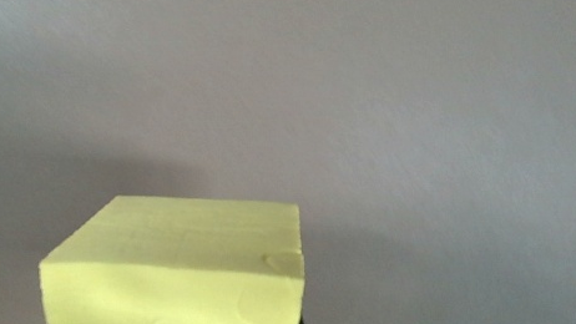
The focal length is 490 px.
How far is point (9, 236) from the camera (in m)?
0.261
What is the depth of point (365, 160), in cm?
25.5
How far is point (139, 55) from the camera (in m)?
0.253
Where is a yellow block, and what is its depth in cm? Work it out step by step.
Position in the image: (172, 294)
Opposite edges: (48, 323), (297, 323)
Size in pixels = 297 - 48 = 249 px
Actual size ~ 6.0 cm
Distance = focal length * actual size / size in pixels = 490 * 6.0 / 249 = 11.8 cm
